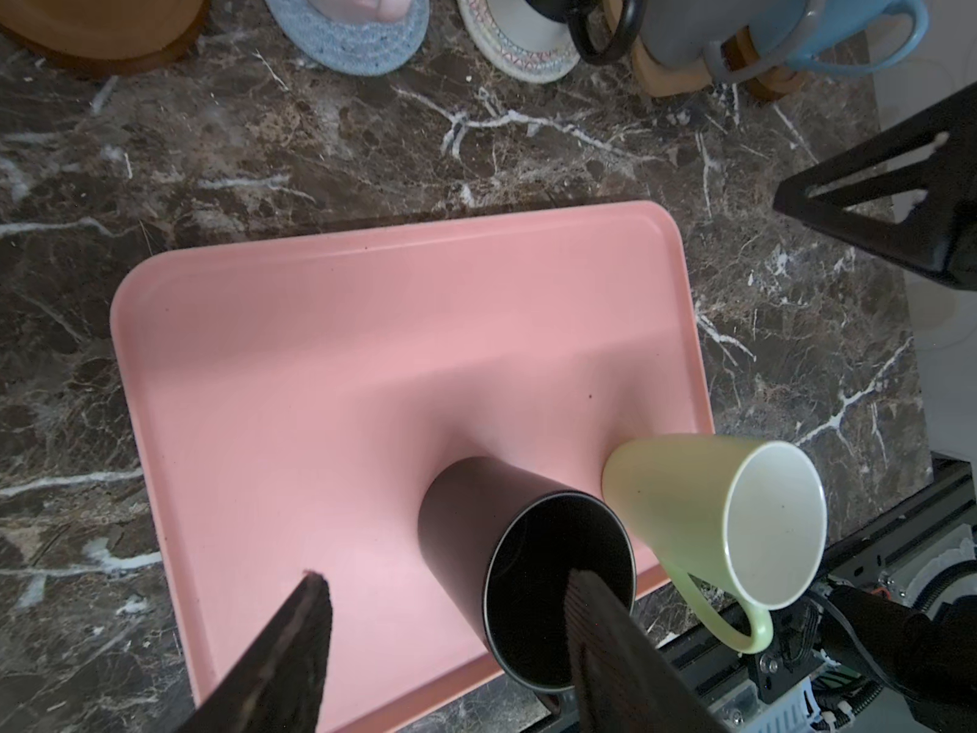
The black cup at (540, 528) — how far ahead of the fingertips along the approach axis? A rough figure will do. Don't use digits.
Thirteen centimetres.

